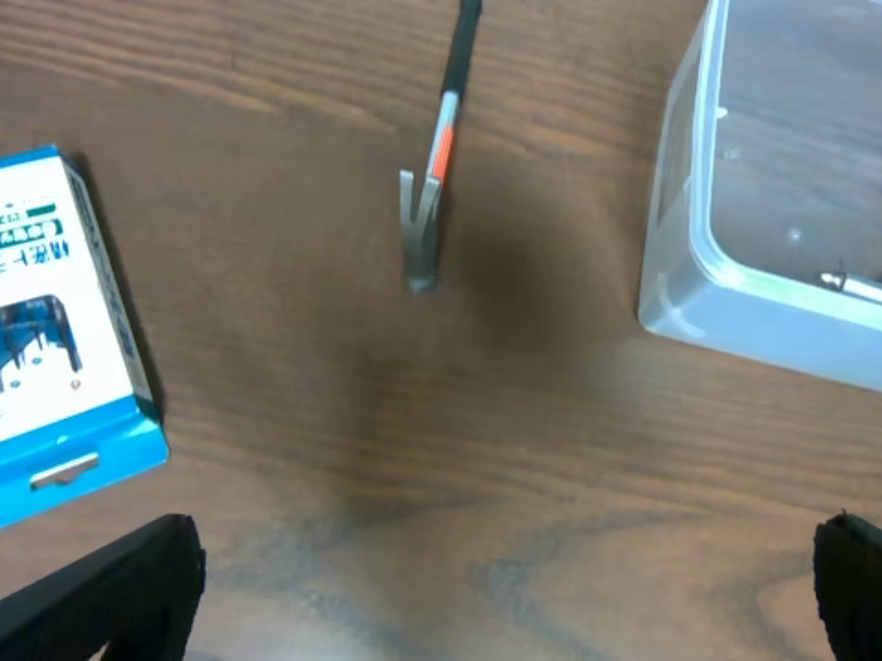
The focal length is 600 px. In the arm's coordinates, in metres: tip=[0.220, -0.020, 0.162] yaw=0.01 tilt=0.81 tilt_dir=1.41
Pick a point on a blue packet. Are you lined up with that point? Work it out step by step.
Blue packet: at (30, 331)
Spot straight below the gripper: (452, 542)
Error right in the picture ≈ -0.176 m
Error up in the picture ≈ 0.078 m
Picture right, in the arm's axes = (cos(yaw), sin(yaw)) = (cos(0.01), sin(0.01)) = (1.000, 0.010)
Picture up, in the arm's axes = (-sin(yaw), cos(yaw)) = (-0.010, 1.000)
Move = error right × picture right + error up × picture up = -0.176 × (1.000, 0.010) + 0.078 × (-0.010, 1.000) = (-0.177, 0.076) m
Goal = tip + move = (0.220, -0.020) + (-0.177, 0.076) = (0.043, 0.056) m
Length of the move = √((-0.177)² + 0.076²) = 0.193 m
Lined up (within 0.02 m)? 0.193 ≥ 0.02, so no
